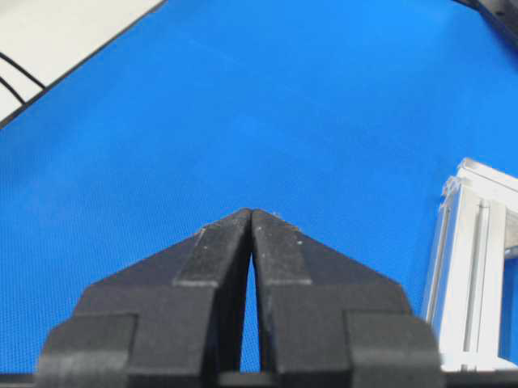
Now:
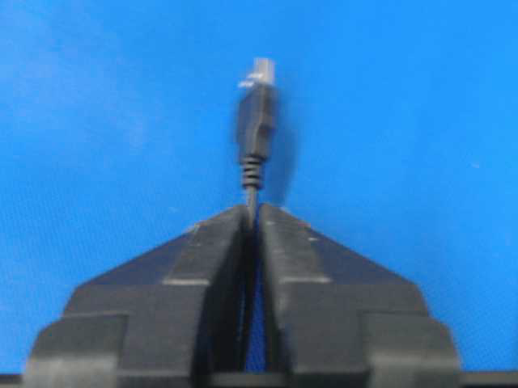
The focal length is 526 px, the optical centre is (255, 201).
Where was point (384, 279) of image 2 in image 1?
on the gripper
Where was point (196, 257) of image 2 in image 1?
on the gripper
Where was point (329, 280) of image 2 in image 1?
on the gripper
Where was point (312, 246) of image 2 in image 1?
on the gripper
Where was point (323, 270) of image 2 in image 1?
on the gripper
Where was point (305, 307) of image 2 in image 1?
on the gripper
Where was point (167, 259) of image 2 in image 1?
on the gripper
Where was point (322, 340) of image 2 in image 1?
on the gripper
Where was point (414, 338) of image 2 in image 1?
on the gripper
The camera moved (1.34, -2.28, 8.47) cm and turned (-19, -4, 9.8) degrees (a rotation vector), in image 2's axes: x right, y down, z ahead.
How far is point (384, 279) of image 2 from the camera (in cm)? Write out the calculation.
Match in image 1: it moves with the camera, so can't triangulate
Estimated depth ≈ 9.3 cm
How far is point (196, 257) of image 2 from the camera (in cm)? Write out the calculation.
Match in image 1: it moves with the camera, so can't triangulate
Estimated depth ≈ 10.8 cm
